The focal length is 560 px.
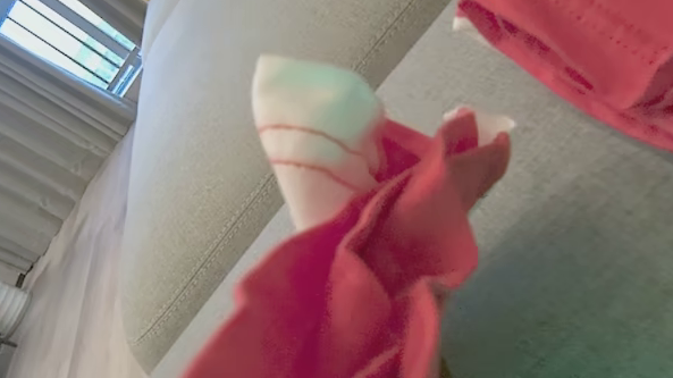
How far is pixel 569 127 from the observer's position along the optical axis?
0.518 ft

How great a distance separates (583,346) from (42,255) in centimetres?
403.5

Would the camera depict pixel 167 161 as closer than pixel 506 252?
No

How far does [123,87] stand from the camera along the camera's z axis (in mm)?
3589

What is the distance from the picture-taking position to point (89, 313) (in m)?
2.015

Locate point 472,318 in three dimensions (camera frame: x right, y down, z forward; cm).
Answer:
(3.6, 3.4, 14.3)

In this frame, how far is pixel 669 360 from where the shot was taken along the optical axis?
10.1 centimetres

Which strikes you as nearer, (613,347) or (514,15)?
(613,347)

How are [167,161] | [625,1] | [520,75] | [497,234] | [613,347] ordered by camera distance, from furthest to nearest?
[167,161]
[520,75]
[497,234]
[625,1]
[613,347]

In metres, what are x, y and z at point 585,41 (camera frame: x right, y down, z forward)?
(0.059, -0.035, 0.134)

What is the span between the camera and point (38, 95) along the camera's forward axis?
3.381m

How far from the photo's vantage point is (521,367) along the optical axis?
124mm

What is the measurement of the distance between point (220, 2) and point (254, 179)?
48.2cm

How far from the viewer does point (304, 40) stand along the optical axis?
19.11 inches

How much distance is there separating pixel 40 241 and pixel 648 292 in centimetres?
405.1

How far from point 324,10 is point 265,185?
15.3cm

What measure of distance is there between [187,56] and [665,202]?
2.529 ft

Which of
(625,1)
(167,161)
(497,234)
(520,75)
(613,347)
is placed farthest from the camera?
(167,161)

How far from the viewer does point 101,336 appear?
1.772 metres

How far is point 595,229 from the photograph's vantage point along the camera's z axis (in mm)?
131

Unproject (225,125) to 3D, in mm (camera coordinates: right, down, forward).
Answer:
(-98, -55, 517)
